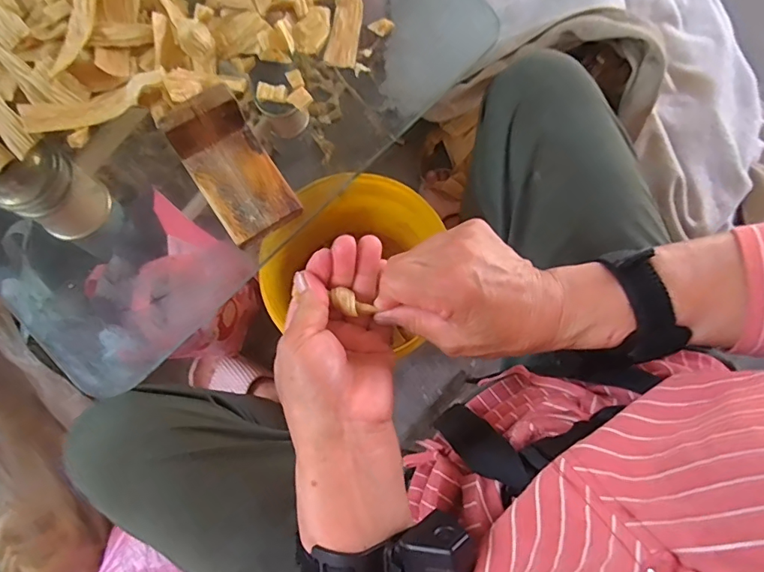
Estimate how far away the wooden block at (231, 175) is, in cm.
37.7
